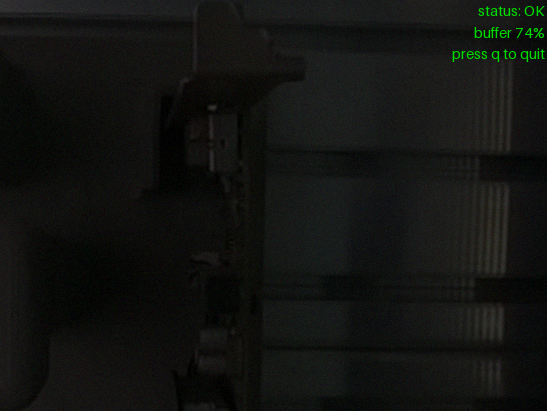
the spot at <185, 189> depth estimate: 25.4 centimetres
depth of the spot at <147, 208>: 25.8 centimetres
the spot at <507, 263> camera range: 28.1 centimetres
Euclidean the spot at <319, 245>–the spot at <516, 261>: 6.4 centimetres
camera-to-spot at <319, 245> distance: 27.2 centimetres
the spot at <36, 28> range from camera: 26.3 centimetres
